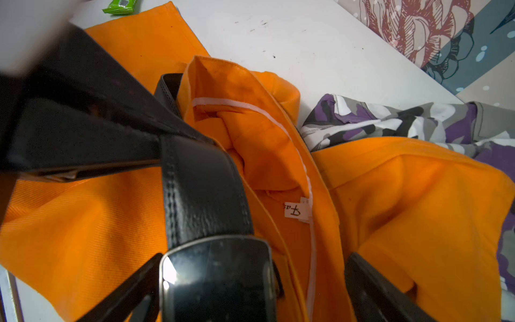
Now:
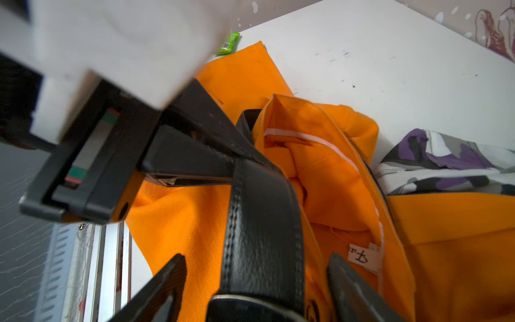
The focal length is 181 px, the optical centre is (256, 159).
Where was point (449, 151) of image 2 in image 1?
[349, 110]
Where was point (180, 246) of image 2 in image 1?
[91, 257]
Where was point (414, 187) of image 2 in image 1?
[328, 141]
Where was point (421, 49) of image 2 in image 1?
[325, 24]
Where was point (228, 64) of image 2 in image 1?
[132, 27]
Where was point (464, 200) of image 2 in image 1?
[362, 145]
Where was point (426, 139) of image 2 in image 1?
[334, 102]
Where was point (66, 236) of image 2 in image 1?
out of view
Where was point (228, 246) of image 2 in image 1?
moved
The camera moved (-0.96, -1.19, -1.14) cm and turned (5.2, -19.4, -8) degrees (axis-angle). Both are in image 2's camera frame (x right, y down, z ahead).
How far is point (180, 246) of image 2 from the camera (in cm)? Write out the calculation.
Same point in image 1: (91, 257)
Lens distortion: small, but non-square pixels can throw off triangulation
Depth: about 17.4 cm
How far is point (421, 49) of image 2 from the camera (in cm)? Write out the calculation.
Same point in image 1: (325, 24)
Lens distortion: small, but non-square pixels can throw off triangulation
Depth: about 37.2 cm
